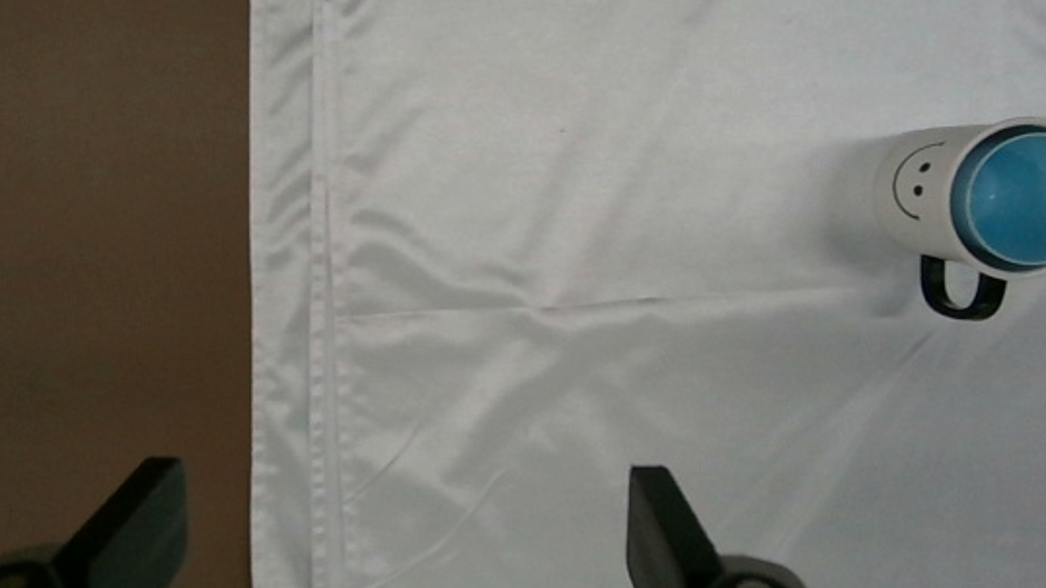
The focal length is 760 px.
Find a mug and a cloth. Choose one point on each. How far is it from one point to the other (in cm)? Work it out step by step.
Mug: at (971, 195), depth: about 43.4 cm
Cloth: at (602, 26), depth: about 51.2 cm
Gap across the image: about 23.1 cm
Depth gap = 51.2 - 43.4 = 7.8 cm
Total distance = sqrt(gap across the image^2 + depth gap^2) = sqrt(23.1^2 + 7.8^2) = 24.4 cm
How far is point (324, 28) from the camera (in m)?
0.512
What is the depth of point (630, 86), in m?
0.515
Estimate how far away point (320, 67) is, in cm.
51.4
